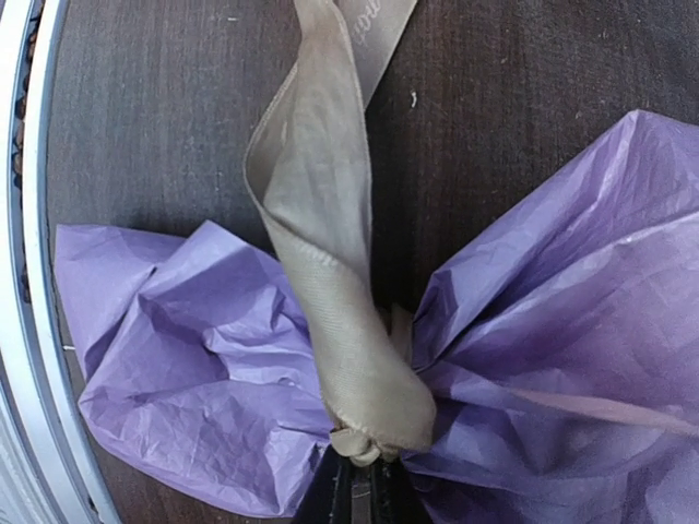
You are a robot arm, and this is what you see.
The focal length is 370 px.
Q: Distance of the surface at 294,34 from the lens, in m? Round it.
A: 0.10 m
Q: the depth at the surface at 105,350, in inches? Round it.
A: 3 in
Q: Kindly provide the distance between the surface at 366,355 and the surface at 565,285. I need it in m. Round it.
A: 0.05 m
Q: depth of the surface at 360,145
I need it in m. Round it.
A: 0.07 m
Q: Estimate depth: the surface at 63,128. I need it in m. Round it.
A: 0.10 m
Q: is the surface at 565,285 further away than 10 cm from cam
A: No
